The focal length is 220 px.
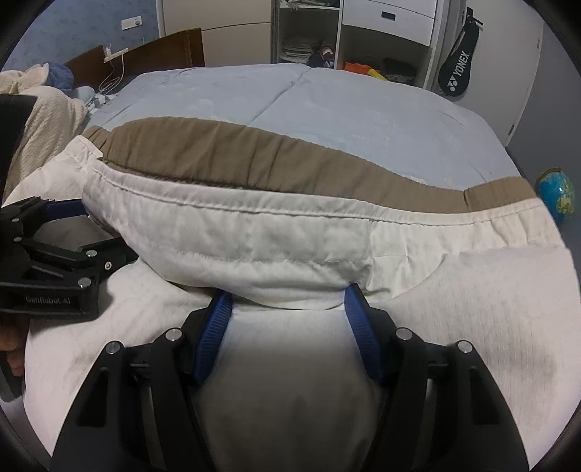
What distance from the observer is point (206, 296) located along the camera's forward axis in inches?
4.45

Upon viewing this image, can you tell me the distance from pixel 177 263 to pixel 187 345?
0.040 meters

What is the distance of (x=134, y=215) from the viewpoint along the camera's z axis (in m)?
0.089

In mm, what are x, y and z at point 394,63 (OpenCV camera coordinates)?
(729, -1202, 1071)

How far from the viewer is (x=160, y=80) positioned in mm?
608

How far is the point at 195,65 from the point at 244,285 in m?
1.027

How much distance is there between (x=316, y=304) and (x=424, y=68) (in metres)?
1.342

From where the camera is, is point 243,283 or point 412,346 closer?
point 412,346

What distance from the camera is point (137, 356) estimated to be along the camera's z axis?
0.201 ft

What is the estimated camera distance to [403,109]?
371mm

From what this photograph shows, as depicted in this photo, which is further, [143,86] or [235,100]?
[143,86]

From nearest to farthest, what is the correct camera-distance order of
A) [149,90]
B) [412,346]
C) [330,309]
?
1. [412,346]
2. [330,309]
3. [149,90]

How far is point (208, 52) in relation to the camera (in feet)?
3.162

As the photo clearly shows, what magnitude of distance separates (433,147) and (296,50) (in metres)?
1.371

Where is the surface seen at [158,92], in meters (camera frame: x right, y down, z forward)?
(-0.416, -0.460, 0.509)

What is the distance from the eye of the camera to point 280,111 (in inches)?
13.40

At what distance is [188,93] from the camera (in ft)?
1.467

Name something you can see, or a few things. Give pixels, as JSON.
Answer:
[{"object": "globe", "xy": [557, 198]}, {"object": "racket bag", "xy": [456, 71]}, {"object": "dark headboard", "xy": [160, 51]}]
